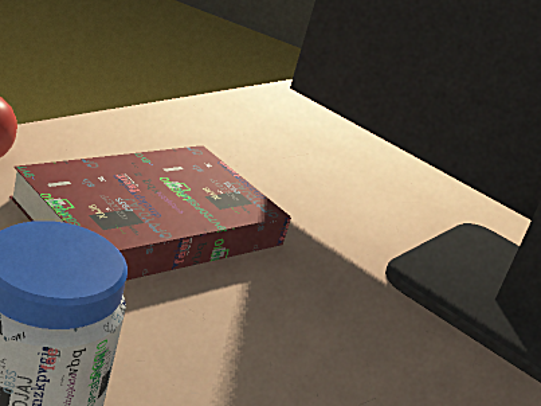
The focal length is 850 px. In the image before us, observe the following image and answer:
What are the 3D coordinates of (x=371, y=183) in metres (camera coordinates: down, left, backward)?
(-0.019, -0.100, -0.844)

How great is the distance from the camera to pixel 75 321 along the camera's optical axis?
0.33 meters

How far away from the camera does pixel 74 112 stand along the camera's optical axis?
249.2 cm

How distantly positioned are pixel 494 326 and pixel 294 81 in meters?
0.29

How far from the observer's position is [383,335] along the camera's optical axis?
61.9cm

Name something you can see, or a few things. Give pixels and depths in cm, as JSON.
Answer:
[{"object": "jar", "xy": [35, 362], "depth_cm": 32.9}, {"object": "book", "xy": [155, 206], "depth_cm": 63.8}, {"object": "monitor", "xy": [530, 93], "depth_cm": 65.7}]

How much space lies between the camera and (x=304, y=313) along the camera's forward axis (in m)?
0.62

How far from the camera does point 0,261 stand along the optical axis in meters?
0.33

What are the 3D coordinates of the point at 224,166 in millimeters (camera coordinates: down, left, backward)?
(-32, 39, -729)

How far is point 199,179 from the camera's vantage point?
69.5 centimetres

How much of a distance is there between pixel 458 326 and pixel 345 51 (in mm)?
262

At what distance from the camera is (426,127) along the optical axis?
2.363ft

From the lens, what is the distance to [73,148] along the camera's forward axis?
0.74 metres
